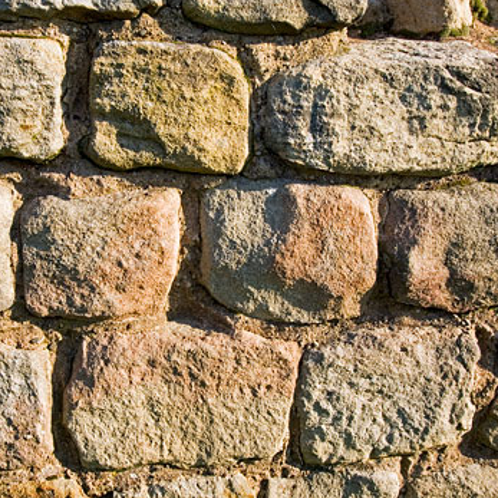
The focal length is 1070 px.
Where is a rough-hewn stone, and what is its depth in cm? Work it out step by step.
Pixel: (180, 398)
Edges: (65, 406), (292, 389)
Apparent size = sqrt((292 - 65)^2 + (406 - 389)^2) = 228 px
Actual size ≈ 34.0 cm
Distance from the camera = focal length * actual size / apparent size = 1070 * 34.0 / 228 = 159.6 cm
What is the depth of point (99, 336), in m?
1.59
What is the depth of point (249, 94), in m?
1.59
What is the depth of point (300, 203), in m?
1.59
